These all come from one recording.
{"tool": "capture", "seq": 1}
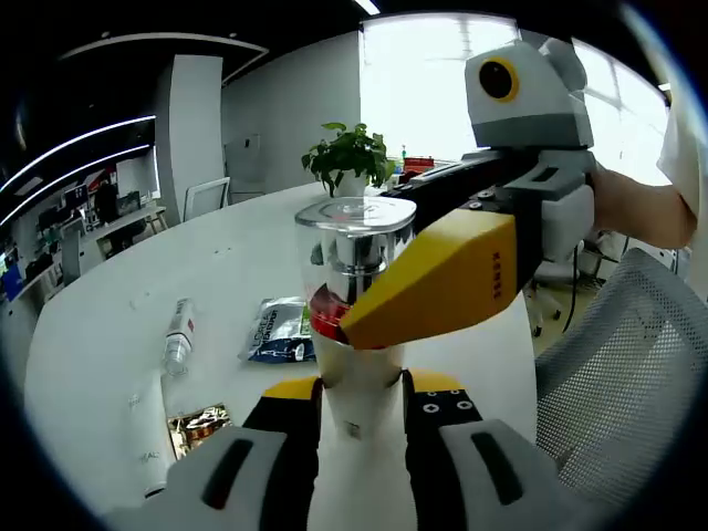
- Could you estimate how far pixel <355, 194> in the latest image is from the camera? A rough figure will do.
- 95 cm.
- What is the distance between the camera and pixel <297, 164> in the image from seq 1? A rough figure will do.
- 267 cm.
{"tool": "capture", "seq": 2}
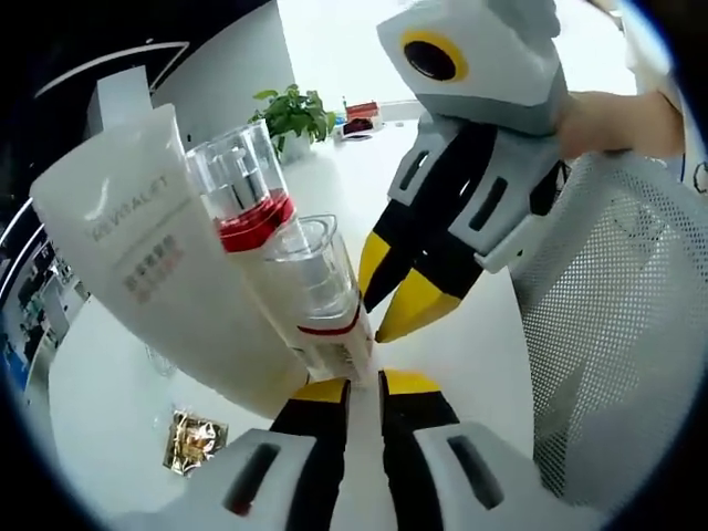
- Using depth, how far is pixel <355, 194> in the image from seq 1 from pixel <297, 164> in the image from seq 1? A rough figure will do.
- 212 cm.
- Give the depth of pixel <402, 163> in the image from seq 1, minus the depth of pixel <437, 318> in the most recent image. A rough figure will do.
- 139 cm.
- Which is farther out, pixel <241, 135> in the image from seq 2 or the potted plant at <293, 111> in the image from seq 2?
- The potted plant at <293, 111> in the image from seq 2.
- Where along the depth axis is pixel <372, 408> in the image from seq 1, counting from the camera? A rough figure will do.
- 10 cm.
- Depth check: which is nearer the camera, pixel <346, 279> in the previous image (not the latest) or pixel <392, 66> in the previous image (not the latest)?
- Pixel <346, 279> in the previous image (not the latest).
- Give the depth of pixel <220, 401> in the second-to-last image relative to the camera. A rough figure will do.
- 16 cm.
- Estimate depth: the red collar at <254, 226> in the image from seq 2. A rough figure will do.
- 9 cm.
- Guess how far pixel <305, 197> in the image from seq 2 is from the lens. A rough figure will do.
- 46 cm.
